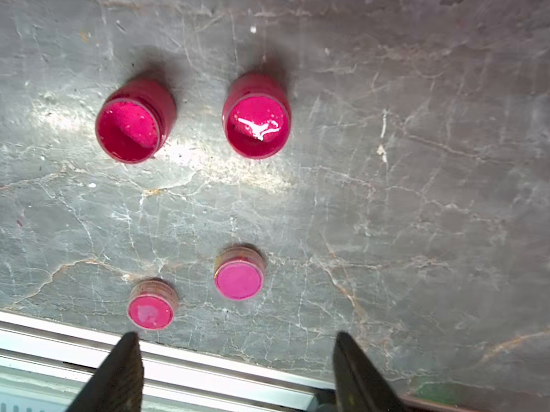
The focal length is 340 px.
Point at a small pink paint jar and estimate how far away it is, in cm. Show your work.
Location: (241, 265)
Edges: (236, 299), (242, 246)
Size in pixels = sqrt((242 - 236)^2 + (299 - 246)^2) = 53 px
Actual size: about 3.5 cm
Depth = focal length * actual size / size in pixels = 340 * 3.5 / 53 = 22.5 cm
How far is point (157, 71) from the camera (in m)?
0.175
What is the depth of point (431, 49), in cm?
16.8
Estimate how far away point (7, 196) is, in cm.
20.6
